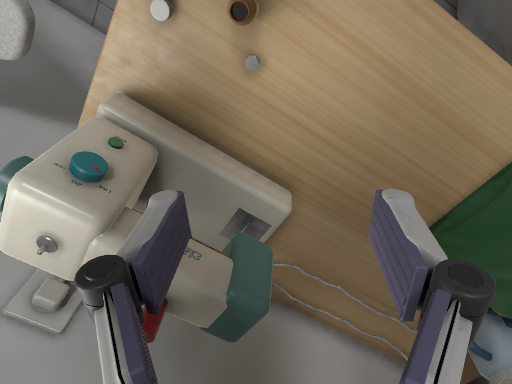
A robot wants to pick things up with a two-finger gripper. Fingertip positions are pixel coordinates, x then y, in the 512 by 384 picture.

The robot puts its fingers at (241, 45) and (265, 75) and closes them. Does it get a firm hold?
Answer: Yes

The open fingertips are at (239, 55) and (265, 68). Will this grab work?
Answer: Yes

